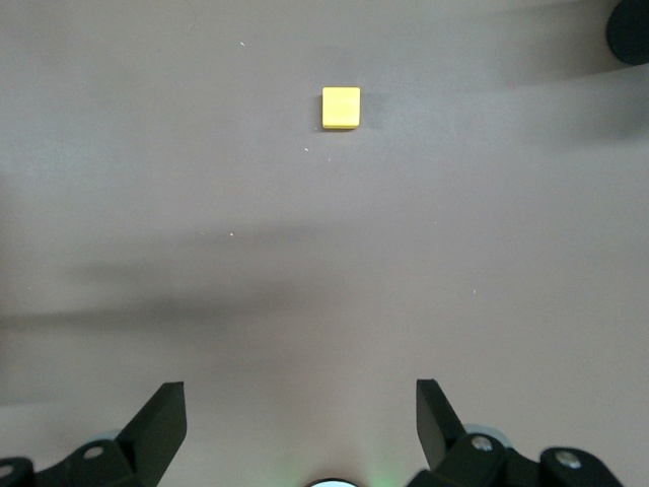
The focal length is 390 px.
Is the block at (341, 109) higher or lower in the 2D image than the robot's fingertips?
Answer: higher
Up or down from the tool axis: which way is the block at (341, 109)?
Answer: up
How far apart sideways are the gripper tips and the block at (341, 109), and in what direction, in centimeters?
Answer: right by 3.3 centimeters
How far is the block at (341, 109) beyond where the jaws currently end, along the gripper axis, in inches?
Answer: 15.2 inches
